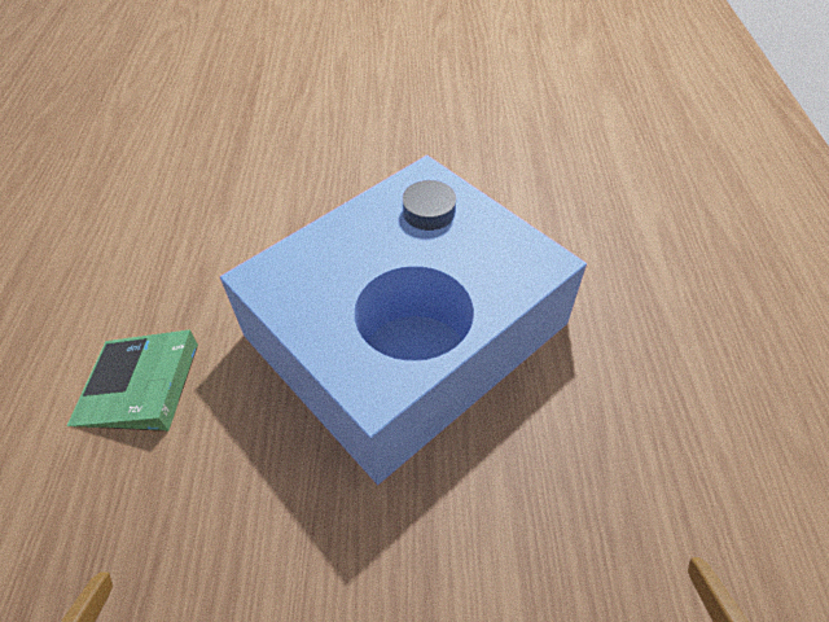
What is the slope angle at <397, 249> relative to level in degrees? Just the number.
0
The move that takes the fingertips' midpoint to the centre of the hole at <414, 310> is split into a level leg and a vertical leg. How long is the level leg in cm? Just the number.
13
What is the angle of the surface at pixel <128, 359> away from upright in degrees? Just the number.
75
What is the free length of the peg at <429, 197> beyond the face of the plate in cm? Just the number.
1
